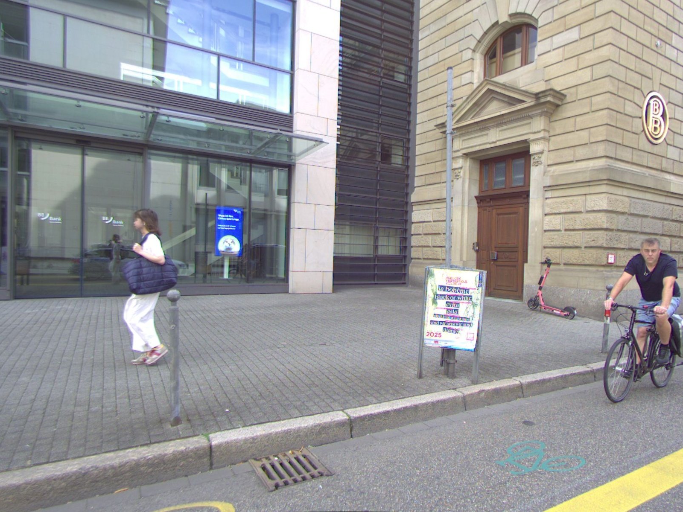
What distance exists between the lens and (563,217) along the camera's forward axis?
984cm

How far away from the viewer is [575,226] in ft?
31.5

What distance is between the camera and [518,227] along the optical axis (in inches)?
451

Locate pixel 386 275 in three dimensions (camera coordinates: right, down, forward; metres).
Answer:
(1.53, 0.63, 14.04)

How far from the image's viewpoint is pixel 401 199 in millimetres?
14213

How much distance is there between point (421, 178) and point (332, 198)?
3633mm

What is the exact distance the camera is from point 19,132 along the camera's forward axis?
871 centimetres

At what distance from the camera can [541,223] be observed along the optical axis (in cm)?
1029

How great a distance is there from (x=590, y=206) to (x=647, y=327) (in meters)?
4.88

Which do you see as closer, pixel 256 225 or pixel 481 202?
pixel 481 202

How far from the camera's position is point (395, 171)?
1403 cm

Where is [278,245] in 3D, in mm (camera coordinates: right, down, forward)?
(-1760, -264, 11850)

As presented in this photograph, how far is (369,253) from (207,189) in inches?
757

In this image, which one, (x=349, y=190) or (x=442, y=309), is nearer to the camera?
(x=442, y=309)

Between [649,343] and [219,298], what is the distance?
789cm

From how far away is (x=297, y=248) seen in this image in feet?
37.2

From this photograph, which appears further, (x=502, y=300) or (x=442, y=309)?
(x=502, y=300)

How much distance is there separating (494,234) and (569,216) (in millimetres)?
2557

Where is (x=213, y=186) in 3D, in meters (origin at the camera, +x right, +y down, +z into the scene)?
(-9.07, -4.76, 30.05)

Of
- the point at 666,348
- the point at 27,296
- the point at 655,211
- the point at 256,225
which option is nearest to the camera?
the point at 666,348

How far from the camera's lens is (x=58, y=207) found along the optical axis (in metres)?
23.9

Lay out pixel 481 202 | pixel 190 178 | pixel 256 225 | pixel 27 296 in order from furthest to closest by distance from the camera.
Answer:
1. pixel 256 225
2. pixel 190 178
3. pixel 481 202
4. pixel 27 296

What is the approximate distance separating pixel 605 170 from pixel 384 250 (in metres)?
7.29
